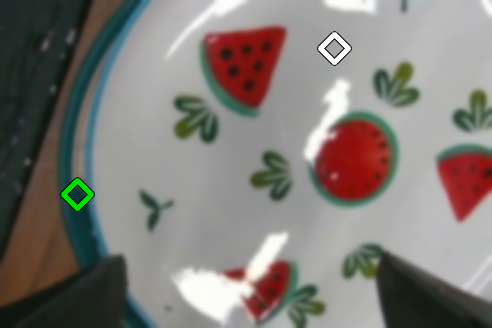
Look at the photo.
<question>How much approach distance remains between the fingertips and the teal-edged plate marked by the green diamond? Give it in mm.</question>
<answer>I'd say 33 mm.</answer>
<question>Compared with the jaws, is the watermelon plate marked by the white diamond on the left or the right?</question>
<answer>My answer: right.</answer>
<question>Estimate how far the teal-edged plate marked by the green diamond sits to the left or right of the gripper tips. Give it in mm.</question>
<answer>From here, 68 mm left.</answer>
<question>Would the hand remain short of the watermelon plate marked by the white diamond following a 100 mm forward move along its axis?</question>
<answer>no</answer>
